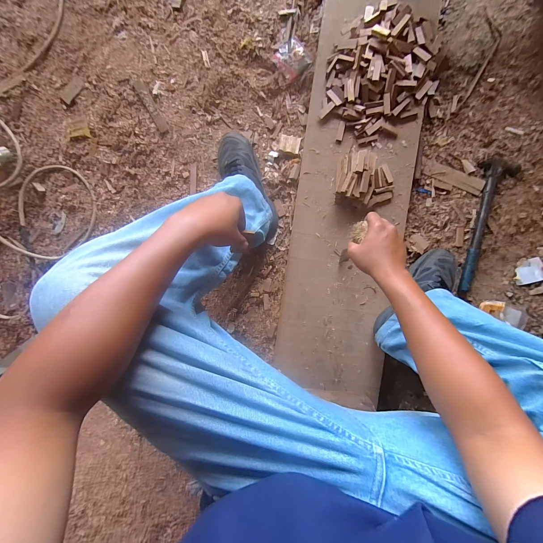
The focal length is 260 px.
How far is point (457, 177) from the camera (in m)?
0.66
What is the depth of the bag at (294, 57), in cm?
72.0
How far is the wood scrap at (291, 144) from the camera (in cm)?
69.4
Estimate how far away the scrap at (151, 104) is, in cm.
75.1
